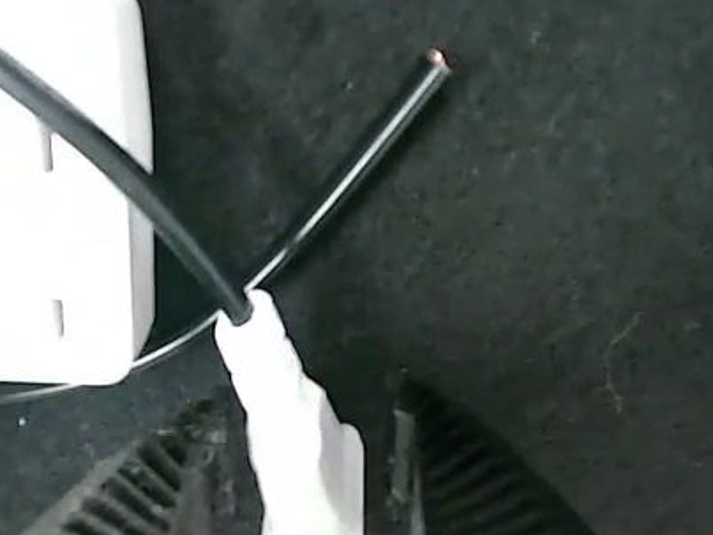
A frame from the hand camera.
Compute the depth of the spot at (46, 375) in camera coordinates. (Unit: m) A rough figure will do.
0.10 m.
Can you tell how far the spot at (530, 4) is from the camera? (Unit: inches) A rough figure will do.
4 in.
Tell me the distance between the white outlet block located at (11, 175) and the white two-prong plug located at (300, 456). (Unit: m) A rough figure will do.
0.05 m.
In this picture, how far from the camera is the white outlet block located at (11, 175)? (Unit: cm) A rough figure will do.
9 cm.
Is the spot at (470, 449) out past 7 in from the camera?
Nope.
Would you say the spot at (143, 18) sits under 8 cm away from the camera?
Nope.
